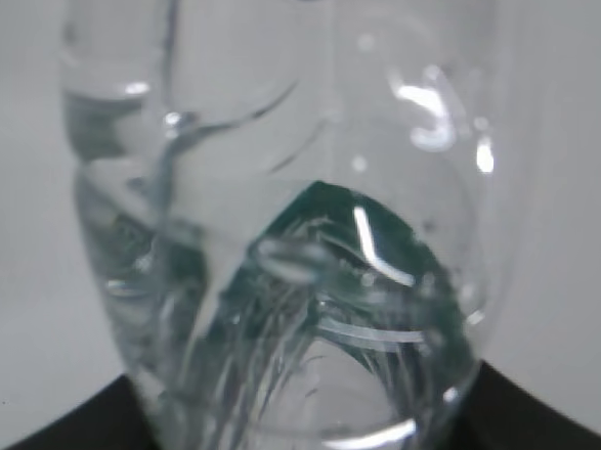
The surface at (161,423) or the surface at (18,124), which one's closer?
surface at (161,423)
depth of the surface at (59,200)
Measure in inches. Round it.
11
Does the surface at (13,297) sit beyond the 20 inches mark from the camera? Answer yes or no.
no
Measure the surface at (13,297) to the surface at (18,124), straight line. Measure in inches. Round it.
3
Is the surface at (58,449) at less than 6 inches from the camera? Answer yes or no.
yes
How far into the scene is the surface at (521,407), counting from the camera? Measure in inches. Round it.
3
